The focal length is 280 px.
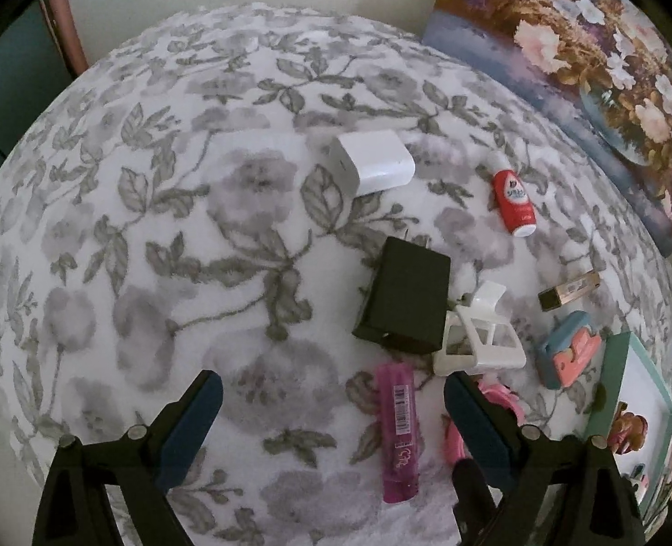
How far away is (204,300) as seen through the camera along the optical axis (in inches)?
5.82

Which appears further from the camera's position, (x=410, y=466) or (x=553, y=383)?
(x=553, y=383)

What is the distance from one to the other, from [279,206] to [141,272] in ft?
0.33

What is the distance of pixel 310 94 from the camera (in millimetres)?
216

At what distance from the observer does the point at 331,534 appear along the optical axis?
4.30 inches

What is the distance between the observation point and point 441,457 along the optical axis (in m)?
0.13

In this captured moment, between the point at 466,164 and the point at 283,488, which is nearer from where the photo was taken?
the point at 283,488

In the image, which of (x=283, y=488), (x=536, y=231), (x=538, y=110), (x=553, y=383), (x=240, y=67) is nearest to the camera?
(x=283, y=488)

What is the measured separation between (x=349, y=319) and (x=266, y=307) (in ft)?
0.15

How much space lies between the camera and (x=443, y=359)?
137 mm

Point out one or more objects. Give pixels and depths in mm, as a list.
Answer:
- black charger [403,295]: 133 mm
- white adapter [373,162]: 163 mm
- magenta tube [399,433]: 126 mm

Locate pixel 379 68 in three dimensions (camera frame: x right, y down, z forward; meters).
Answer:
(0.048, -0.225, 0.247)

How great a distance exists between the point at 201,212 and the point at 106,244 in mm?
79

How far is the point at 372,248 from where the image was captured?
0.558ft

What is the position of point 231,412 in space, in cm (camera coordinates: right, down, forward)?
(-5.6, 7.3, 12.9)

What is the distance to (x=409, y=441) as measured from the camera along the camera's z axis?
125mm

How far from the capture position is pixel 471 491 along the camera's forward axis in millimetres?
89

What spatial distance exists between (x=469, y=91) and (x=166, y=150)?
323 millimetres
